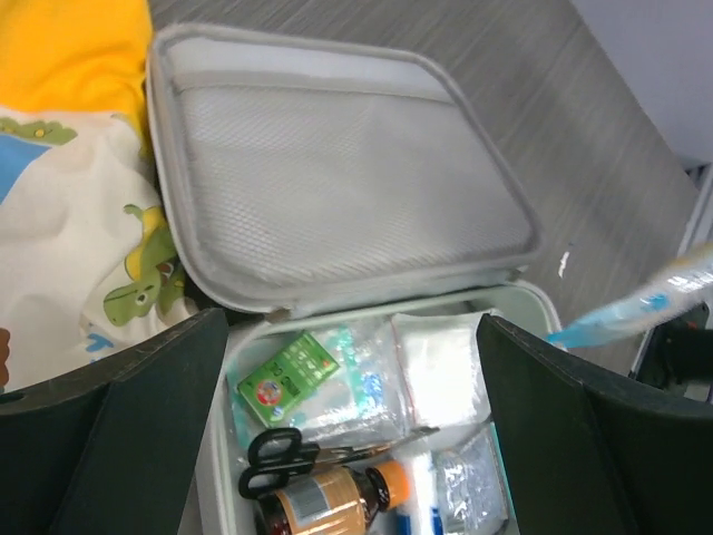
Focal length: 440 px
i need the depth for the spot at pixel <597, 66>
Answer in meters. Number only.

0.54

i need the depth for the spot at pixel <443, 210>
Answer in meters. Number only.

0.29

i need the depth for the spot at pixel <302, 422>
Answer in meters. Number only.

0.28

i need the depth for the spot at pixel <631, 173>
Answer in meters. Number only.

0.54

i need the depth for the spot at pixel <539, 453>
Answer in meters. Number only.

0.10

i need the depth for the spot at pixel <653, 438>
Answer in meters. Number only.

0.06

